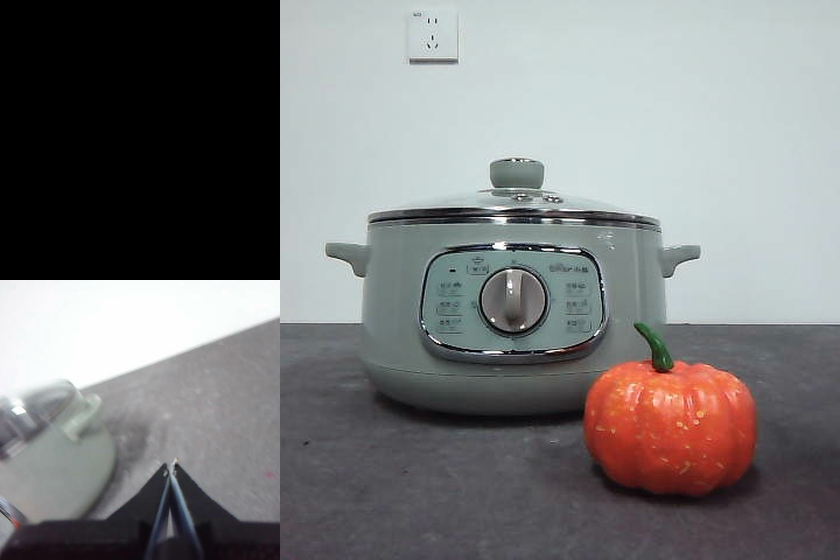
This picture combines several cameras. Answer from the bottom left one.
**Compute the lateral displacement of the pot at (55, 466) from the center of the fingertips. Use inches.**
5.2 in left

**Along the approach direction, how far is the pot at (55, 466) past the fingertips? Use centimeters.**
approximately 15.2 cm

